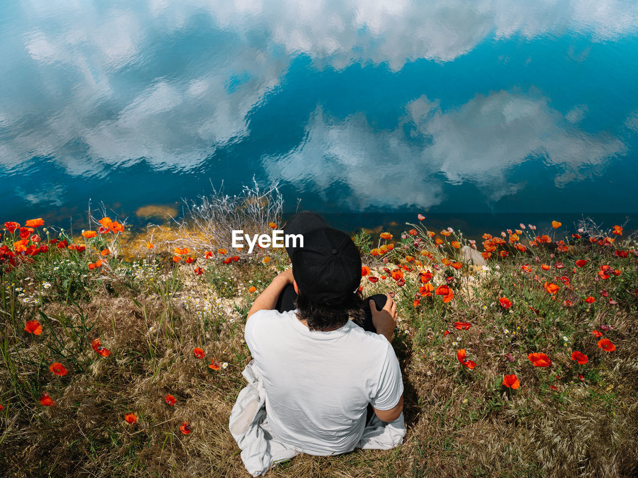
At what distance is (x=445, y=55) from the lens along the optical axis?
13.3 meters

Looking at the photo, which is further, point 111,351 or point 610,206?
point 610,206

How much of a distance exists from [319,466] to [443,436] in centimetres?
78

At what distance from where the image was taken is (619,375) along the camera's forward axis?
2.57 metres

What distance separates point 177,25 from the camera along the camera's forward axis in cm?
1694

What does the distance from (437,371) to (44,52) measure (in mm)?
18877

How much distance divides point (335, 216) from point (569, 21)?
55.2 feet

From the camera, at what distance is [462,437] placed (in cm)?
235

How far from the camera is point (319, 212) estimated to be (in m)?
7.54

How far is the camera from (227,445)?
235cm

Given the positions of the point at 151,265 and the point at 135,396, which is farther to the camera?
the point at 151,265

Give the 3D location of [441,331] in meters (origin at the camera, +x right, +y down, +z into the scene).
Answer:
(0.91, 0.68, 2.86)

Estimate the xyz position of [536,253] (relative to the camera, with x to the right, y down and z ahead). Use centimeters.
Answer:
(237, 16, 420)

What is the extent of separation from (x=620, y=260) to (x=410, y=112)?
313 inches

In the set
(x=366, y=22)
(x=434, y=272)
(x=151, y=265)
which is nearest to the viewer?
(x=434, y=272)

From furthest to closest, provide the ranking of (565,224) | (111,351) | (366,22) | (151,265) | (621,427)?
1. (366,22)
2. (565,224)
3. (151,265)
4. (111,351)
5. (621,427)

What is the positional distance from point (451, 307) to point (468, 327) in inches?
13.7

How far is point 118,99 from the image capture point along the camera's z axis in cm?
1185

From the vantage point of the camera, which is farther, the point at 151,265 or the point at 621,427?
the point at 151,265

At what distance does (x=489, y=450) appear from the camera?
2.22 m

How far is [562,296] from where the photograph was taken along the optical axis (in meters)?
2.99

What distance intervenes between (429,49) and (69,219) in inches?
489

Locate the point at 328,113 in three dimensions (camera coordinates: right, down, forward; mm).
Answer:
(268, -3406, 10552)
